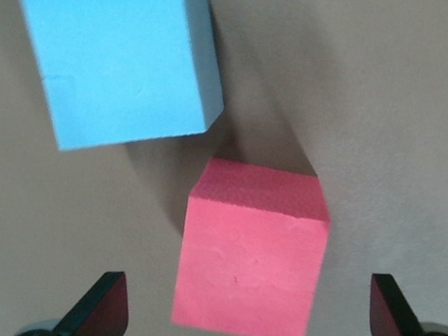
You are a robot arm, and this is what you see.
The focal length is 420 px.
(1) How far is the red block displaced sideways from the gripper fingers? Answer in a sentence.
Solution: It comes to 0.3 cm right.
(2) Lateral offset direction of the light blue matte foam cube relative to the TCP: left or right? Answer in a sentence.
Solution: The answer is left.
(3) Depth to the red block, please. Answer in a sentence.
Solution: The red block sits about 17.0 cm away.
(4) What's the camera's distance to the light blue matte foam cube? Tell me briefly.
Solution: 15.4 cm.
